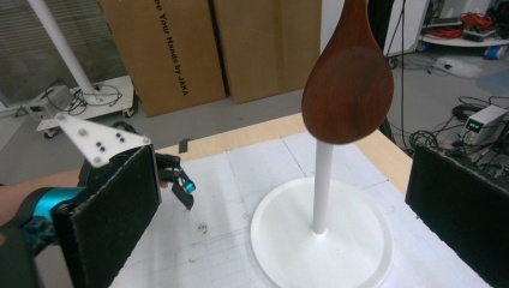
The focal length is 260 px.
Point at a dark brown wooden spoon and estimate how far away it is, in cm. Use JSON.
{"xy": [347, 99], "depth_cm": 20.0}
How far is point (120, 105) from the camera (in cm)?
198.6
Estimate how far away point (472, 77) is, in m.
1.912
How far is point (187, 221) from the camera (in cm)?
44.4
